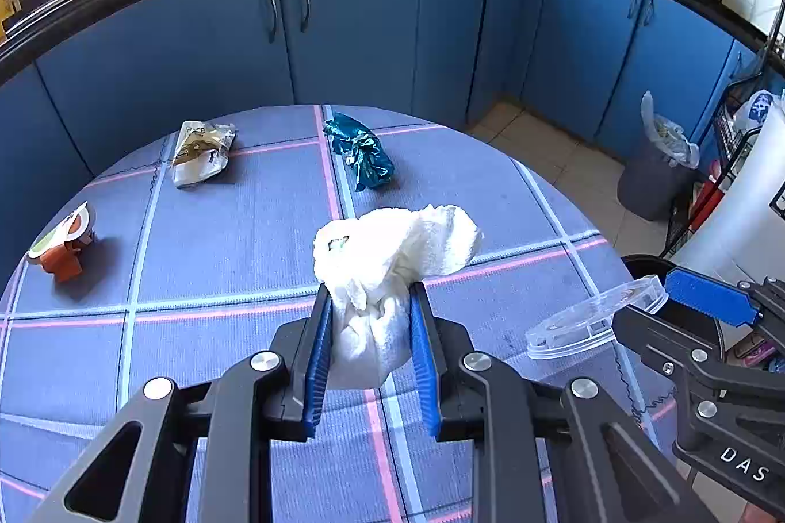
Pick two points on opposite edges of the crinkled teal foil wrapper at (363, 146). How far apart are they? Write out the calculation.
Actual span ≈ 3.2 cm
Edges: (344, 158), (377, 138)
Apparent span = √((377 − 344)² + (158 − 138)²) = 39 px
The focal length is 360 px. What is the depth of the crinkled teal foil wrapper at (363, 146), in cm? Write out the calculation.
Depth = focal length × actual span / apparent span = 360 × 3.2 / 39 = 29.5 cm
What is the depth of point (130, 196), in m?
0.28
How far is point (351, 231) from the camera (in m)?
0.12
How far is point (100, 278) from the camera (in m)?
0.22
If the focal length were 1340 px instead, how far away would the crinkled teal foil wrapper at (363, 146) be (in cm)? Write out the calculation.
Depth = focal length × actual span / apparent span = 1340 × 3.2 / 39 = 109.9 cm
